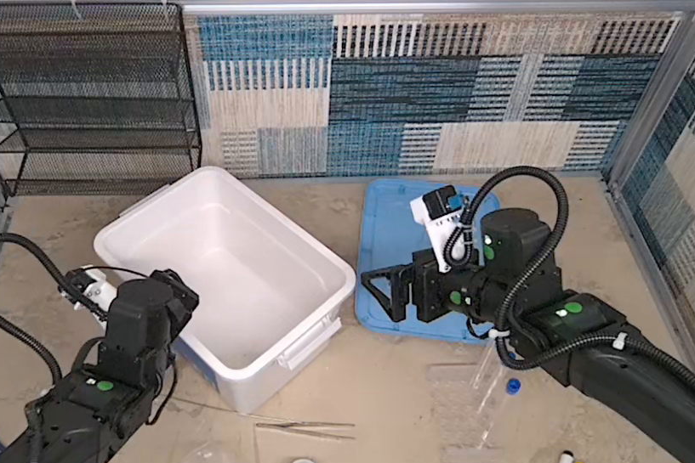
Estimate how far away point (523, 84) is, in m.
1.14
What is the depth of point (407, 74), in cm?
111.4
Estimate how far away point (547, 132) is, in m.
1.22
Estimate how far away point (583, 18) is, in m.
1.04
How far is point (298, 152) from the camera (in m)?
1.23
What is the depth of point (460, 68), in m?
1.11
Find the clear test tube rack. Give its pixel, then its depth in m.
(469, 426), 0.909 m
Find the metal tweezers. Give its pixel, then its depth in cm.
(310, 427), 91.8 cm
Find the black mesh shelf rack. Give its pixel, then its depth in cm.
(41, 83), 110.6 cm
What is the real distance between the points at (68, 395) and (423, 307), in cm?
38.5
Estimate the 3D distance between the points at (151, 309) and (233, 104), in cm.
60.8
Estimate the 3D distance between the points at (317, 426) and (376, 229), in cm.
39.0
